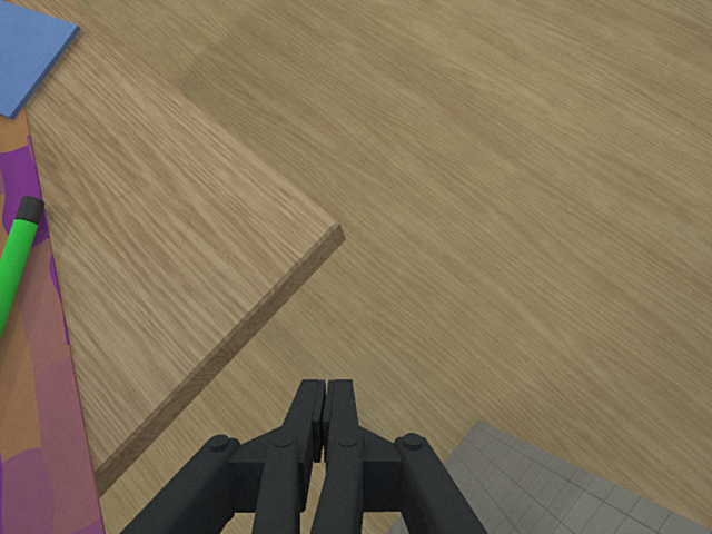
Q: Who's closer to the camera, the surface at (530, 414) or the tile at (28, 52)?
[A] the surface at (530, 414) [B] the tile at (28, 52)
A: B
Q: Which would the camera see as farther away: the surface at (361, 265) or the surface at (2, 196)?
[A] the surface at (2, 196) [B] the surface at (361, 265)
A: B
Q: Compute the depth of the surface at (662, 244) in camera coordinates.
[A] 136.6 centimetres [B] 82.4 centimetres
A: B
Q: Report the depth value at the surface at (626, 179).
[A] 87.0 centimetres [B] 156.5 centimetres
A: A
Q: Could you work out the distance between the tile at (28, 52) and the surface at (626, 179)?
[A] 367.1 centimetres [B] 699.2 centimetres [C] 101.2 centimetres [D] 192.7 centimetres
A: C
Q: How far do you reckon the surface at (361, 265) is from the surface at (369, 355)?
[A] 34.7 centimetres [B] 19.6 centimetres
A: B
Q: Less than 60 centimetres from the camera: is that where the surface at (567, 236) is?
[A] No [B] Yes
A: A
Q: Depth reading at the surface at (369, 355)?
[A] 39.7 centimetres [B] 82.4 centimetres
A: B
